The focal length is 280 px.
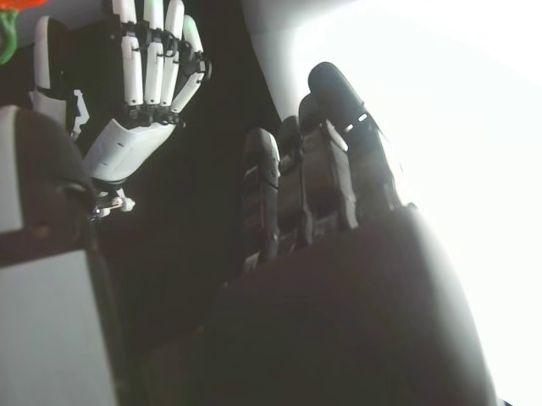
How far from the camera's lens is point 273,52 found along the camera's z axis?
17.99 inches

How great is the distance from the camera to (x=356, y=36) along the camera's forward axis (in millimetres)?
328

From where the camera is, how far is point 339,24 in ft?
1.107

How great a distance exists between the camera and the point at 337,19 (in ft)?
1.102

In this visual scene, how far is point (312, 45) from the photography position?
0.388 meters
